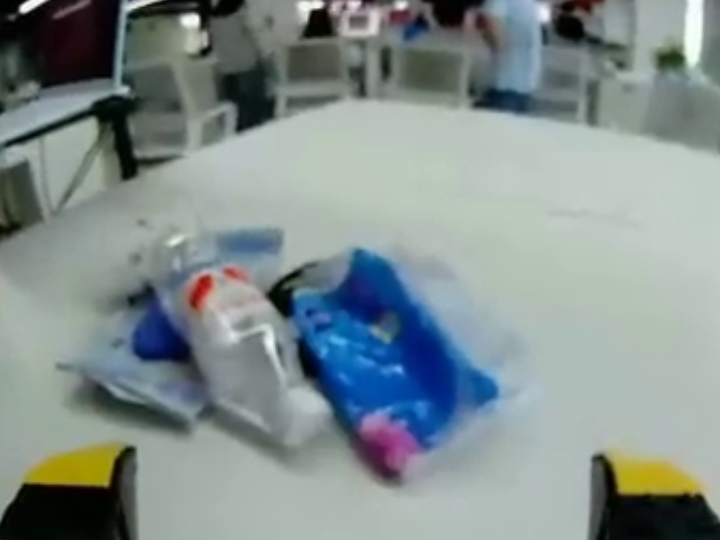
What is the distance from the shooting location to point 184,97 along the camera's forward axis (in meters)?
1.89

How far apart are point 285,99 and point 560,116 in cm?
190.3

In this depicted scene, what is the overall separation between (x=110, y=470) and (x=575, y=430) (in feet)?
0.79

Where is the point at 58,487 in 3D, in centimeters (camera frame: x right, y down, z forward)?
(-6.6, 4.9, 7.5)

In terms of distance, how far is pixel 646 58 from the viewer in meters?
4.16

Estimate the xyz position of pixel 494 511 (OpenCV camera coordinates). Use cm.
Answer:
(6.6, 11.9, 19.4)

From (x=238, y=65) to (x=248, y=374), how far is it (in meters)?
3.51

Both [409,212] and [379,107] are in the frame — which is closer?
[409,212]

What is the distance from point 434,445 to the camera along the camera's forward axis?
0.21 metres

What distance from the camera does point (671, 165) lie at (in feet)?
2.30

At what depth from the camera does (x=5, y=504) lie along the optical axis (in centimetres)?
17.5

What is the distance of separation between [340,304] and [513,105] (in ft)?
8.27

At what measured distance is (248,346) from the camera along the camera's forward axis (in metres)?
0.24

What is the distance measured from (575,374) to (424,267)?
127 mm

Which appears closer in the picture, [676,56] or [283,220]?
[283,220]

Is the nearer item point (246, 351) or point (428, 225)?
point (246, 351)

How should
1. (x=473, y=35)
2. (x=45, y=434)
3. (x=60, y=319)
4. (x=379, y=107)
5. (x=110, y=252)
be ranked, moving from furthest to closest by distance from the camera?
(x=473, y=35) > (x=379, y=107) > (x=110, y=252) > (x=60, y=319) > (x=45, y=434)

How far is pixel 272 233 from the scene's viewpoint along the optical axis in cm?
40.1

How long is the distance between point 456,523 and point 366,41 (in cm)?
364.6

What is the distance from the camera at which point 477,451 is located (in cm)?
22.8

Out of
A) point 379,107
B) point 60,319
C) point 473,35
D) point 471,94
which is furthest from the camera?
point 471,94

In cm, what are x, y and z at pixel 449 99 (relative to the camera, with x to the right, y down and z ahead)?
(52.7, -99.7, 248.3)

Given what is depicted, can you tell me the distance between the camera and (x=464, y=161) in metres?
0.68
